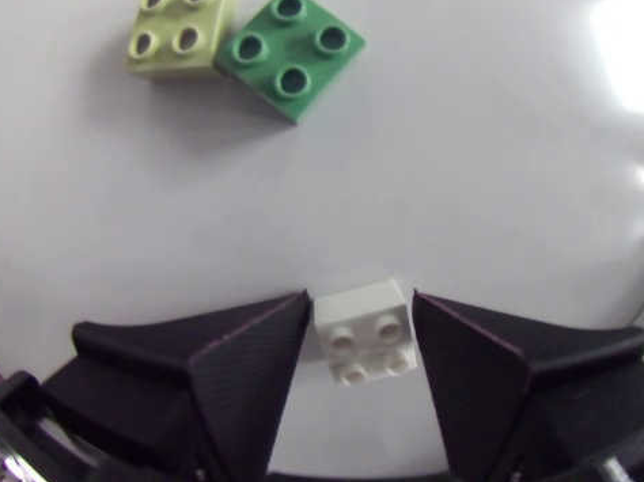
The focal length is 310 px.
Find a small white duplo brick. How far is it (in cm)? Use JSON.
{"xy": [364, 334], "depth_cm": 10.1}
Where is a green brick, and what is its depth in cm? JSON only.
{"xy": [290, 52], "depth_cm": 7.5}
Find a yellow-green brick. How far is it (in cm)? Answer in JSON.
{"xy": [181, 29], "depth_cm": 6.6}
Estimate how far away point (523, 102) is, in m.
0.108
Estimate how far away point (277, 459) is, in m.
0.139
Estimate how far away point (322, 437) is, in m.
0.137
